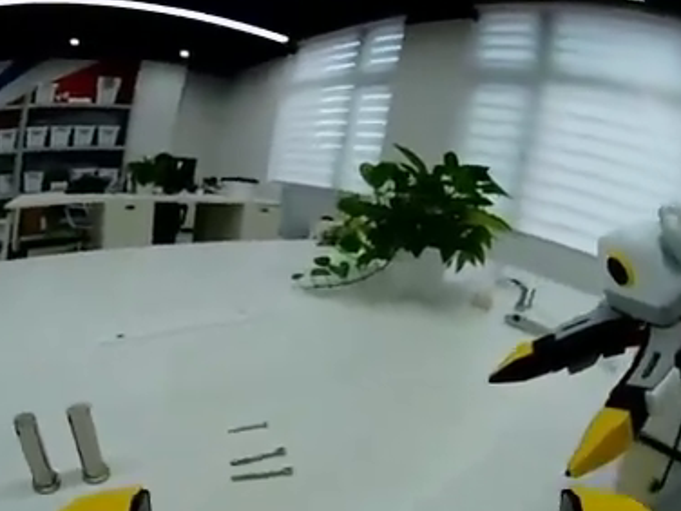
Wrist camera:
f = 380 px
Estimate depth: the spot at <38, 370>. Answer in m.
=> 0.34
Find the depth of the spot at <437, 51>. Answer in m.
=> 2.77
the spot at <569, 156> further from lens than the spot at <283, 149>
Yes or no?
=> No.
